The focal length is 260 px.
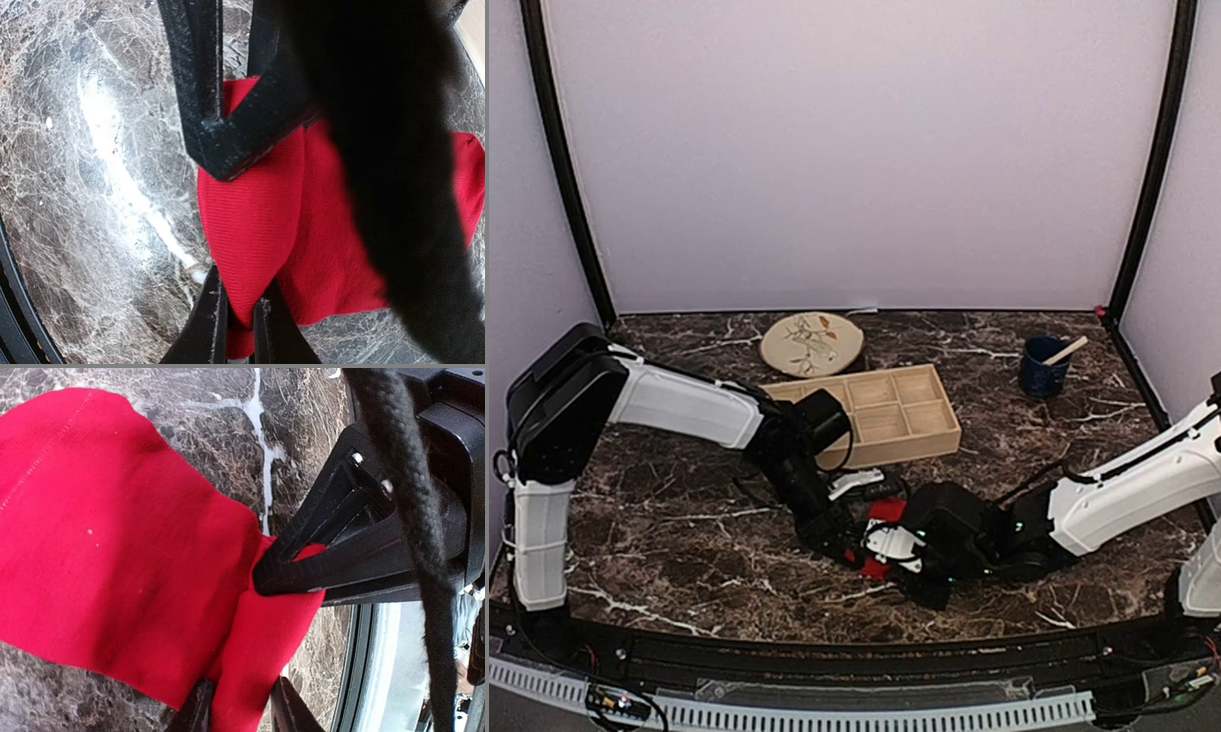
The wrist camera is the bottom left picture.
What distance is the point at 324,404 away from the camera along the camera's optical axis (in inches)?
6.90

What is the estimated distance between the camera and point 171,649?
3.36 inches

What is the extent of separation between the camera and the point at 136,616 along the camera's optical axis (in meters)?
0.079

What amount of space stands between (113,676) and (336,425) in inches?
8.63

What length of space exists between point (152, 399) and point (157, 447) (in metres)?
0.025

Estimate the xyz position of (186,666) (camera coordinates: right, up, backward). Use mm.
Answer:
(-18, -42, -87)

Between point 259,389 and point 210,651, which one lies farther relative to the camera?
point 259,389

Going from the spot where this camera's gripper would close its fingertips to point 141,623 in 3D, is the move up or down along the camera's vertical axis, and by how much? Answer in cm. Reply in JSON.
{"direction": "up", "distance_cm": 2.8}

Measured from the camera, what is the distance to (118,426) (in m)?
0.073

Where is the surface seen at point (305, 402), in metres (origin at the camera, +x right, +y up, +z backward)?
(0.049, 0.104, -0.157)

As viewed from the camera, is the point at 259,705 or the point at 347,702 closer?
the point at 259,705

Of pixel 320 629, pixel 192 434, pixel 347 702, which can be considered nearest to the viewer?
pixel 192 434

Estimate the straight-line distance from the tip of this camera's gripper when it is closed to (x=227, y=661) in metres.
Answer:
0.012

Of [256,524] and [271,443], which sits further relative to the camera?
[271,443]

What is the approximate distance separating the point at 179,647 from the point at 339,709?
0.511 ft

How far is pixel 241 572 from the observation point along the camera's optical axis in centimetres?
10.5

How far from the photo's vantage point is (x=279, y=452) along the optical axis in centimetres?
13.4

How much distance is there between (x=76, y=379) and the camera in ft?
0.224

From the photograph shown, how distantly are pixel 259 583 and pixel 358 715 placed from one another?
0.197 metres

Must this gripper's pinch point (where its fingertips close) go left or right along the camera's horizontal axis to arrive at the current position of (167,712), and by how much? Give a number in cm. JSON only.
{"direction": "left", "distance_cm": 2.9}

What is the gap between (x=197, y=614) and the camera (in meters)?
0.093

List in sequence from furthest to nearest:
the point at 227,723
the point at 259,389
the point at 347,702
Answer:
the point at 347,702 > the point at 259,389 > the point at 227,723

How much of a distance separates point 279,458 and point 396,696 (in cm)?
32.8

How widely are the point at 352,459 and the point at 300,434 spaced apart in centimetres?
7.0

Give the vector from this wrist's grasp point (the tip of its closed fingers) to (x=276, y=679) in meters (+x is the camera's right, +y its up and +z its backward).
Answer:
(0.012, 0.006, 0.006)

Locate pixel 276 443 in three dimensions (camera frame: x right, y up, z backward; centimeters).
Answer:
(2.2, 5.9, -13.3)

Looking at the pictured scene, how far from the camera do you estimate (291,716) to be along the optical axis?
0.061m
